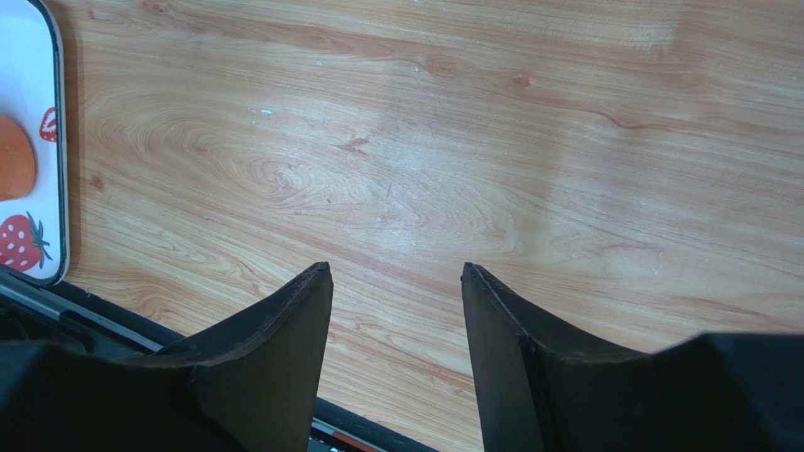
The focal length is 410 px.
Looking down the gripper's axis, the fingertips are behind the white strawberry tray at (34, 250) by 15.6 centimetres.
The lateral offset of the white strawberry tray from the gripper fingertips is 36.7 centimetres left.
